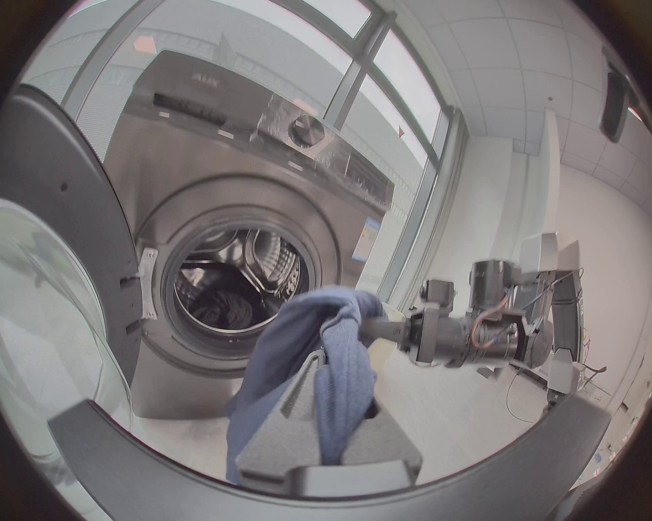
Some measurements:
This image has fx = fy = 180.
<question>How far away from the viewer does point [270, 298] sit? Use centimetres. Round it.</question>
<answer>~65 cm</answer>
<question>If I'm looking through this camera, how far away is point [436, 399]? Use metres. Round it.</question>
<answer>~0.74 m</answer>
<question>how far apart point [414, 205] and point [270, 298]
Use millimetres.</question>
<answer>~2038 mm</answer>
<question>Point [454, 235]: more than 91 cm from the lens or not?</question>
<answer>Yes</answer>
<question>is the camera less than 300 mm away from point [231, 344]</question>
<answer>No</answer>
